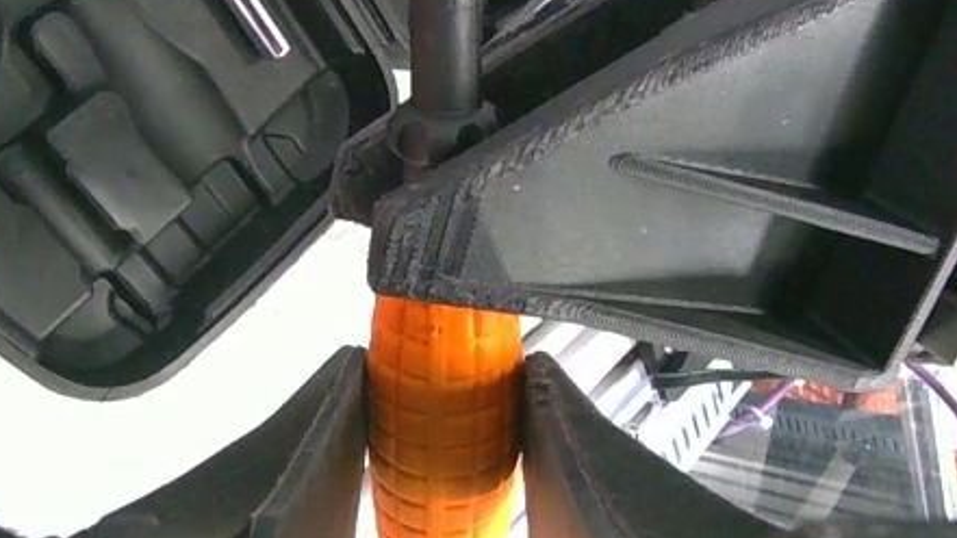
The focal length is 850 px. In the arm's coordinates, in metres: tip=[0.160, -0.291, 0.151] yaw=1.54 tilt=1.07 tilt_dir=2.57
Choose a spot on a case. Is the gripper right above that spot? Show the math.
Case: at (18, 96)
Spot straight below the gripper: (141, 314)
Error right in the image ≈ -0.032 m
Error up in the image ≈ 0.059 m
Image right, in the arm's axes = (cos(yaw), sin(yaw)) = (cos(1.54), sin(1.54)) = (0.031, 1.000)
Image up, in the arm's axes = (-sin(yaw), cos(yaw)) = (-1.000, 0.031)
Move = error right × image right + error up × image up = -0.032 × (0.031, 1.000) + 0.059 × (-1.000, 0.031) = (-0.060, -0.030) m
Goal = tip + move = (0.160, -0.291) + (-0.060, -0.030) = (0.100, -0.321) m
Length of the move = √((-0.060)² + (-0.030)²) = 0.067 m
Lined up (within 0.02 m)? 0.067 ≥ 0.02, so no
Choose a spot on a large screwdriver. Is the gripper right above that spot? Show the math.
Large screwdriver: at (443, 361)
Spot straight below the gripper: (141, 314)
Error right in the image ≈ -0.018 m, ignoring height (the point only appears right of the landing spot because of the viewpoint)
Error up in the image ≈ 0.005 m, ignoring height (the point only appears below the landing spot because of the viewpoint)
Image right, in the arm's axes = (cos(yaw), sin(yaw)) = (cos(1.54), sin(1.54)) = (0.031, 1.000)
Image up, in the arm's axes = (-sin(yaw), cos(yaw)) = (-1.000, 0.031)
Move = error right × image right + error up × image up = -0.018 × (0.031, 1.000) + 0.005 × (-1.000, 0.031) = (-0.006, -0.018) m
Goal = tip + move = (0.160, -0.291) + (-0.006, -0.018) = (0.154, -0.309) m
Length of the move = √((-0.006)² + (-0.018)²) = 0.019 m
Lined up (within 0.02 m)? 0.019 < 0.02, so yes
